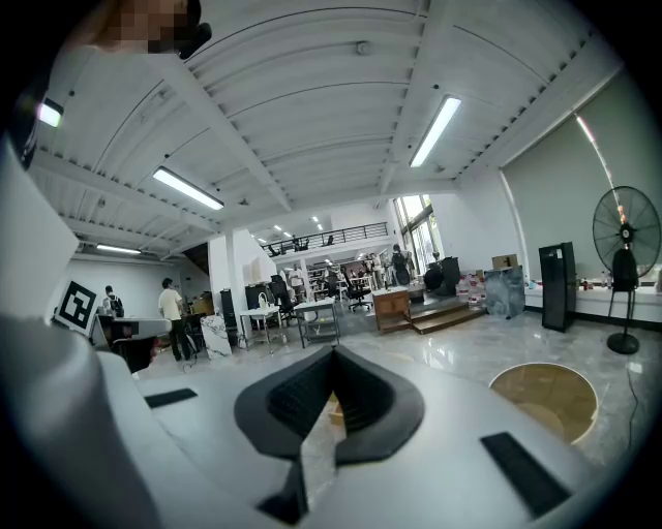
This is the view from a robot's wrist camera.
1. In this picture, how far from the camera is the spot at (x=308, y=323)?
291.8 centimetres
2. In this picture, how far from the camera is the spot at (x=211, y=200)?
188.8 centimetres
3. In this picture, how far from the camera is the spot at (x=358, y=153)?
201.7 centimetres
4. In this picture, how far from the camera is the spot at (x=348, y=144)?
181.4 centimetres
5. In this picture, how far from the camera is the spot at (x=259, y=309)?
292.1 centimetres
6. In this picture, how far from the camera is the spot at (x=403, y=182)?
294.8 centimetres
